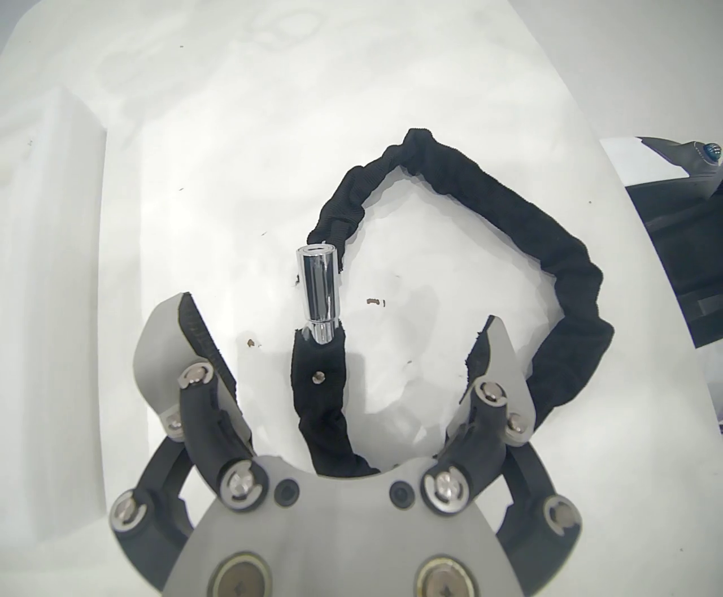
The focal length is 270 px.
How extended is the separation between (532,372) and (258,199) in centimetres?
21.2

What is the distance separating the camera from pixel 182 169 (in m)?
0.206

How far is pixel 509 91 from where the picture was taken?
21.8 cm

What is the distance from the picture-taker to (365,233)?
18.7 centimetres

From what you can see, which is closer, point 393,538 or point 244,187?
point 393,538

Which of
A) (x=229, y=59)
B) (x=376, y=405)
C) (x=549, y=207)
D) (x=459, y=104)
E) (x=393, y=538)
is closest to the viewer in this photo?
(x=393, y=538)

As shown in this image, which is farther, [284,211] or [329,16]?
[329,16]

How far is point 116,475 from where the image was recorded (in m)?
0.152

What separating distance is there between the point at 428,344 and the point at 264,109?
228mm

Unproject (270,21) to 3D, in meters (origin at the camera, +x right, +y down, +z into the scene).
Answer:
(-0.075, -0.280, 0.249)

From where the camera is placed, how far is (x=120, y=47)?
0.824 feet

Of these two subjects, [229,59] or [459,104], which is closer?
[459,104]

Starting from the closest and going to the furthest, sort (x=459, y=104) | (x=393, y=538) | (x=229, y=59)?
(x=393, y=538) → (x=459, y=104) → (x=229, y=59)

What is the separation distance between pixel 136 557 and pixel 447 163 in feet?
0.725

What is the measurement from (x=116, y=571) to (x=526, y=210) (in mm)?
326

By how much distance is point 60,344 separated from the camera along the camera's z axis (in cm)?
15.0

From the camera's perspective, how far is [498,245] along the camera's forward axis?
18.2cm

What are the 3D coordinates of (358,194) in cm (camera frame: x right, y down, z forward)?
(0.9, -7.2, 17.8)

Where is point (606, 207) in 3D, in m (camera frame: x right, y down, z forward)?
(0.194, -0.071, 0.188)

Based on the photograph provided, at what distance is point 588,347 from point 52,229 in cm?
33.1

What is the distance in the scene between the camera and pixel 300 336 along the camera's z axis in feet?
0.469

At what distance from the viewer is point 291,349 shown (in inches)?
6.63

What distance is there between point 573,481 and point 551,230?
5.76 inches
